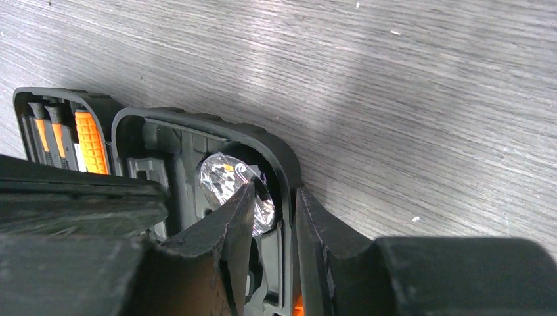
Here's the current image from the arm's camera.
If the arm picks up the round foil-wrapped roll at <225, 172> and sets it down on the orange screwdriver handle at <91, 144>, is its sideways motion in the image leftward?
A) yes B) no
A) yes

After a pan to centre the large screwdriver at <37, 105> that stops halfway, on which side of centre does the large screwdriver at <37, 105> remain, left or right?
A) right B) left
B) left

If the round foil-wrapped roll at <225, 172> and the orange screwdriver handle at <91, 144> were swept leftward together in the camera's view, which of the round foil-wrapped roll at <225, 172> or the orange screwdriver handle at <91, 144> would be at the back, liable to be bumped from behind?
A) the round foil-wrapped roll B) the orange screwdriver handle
A) the round foil-wrapped roll

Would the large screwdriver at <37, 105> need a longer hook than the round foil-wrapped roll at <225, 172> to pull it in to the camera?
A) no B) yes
B) yes

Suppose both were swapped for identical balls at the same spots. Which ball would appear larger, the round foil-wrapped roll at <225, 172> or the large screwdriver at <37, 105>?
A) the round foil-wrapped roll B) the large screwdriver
A) the round foil-wrapped roll

